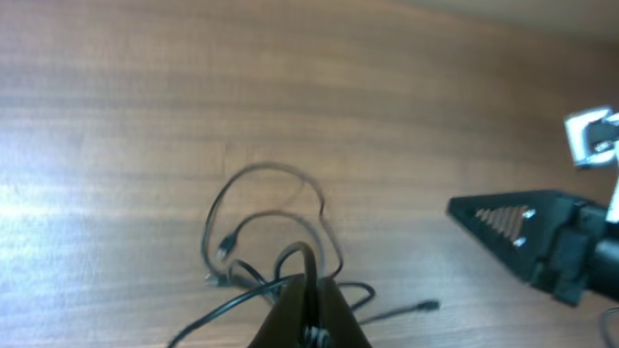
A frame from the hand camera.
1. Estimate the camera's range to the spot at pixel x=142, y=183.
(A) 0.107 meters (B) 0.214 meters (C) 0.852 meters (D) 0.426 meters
D
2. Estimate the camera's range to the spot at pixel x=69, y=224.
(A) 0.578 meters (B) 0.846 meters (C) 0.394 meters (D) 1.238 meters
C
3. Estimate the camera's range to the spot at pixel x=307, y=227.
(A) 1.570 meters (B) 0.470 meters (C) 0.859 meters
B
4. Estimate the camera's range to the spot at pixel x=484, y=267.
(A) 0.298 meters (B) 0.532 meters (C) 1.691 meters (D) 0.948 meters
B
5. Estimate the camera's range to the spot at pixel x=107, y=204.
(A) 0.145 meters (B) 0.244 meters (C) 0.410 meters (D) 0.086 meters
C
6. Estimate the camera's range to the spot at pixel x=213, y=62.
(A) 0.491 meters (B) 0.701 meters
A
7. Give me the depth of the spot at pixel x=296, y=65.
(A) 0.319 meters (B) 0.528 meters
B
